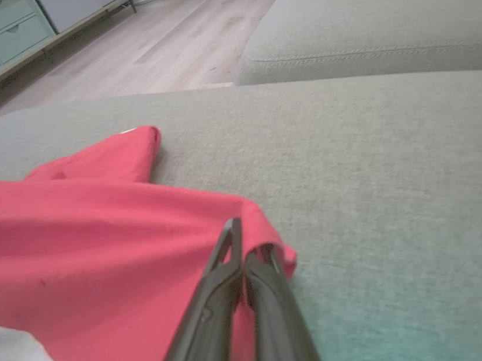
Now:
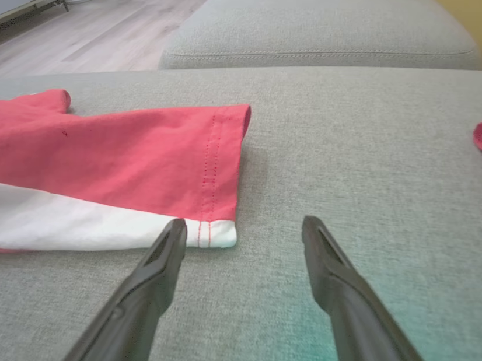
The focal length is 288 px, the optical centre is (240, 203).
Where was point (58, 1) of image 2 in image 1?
[127, 3]
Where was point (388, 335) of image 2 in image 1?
on the gripper
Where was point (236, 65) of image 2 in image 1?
[327, 67]
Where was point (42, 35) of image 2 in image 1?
[114, 39]
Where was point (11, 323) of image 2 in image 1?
out of view
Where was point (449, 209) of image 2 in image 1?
out of view
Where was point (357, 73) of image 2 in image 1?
out of view
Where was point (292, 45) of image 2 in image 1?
[397, 40]
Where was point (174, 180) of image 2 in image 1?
moved
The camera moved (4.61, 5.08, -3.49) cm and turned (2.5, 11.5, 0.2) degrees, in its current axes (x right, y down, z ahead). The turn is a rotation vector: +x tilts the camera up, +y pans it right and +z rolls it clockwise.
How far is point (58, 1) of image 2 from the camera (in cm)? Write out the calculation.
Same point in image 1: (127, 3)
Lens distortion: too large to triangulate
Depth ≈ 257.1 cm
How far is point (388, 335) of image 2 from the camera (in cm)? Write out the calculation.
Same point in image 1: it moves with the camera, so can't triangulate
Depth ≈ 6.3 cm
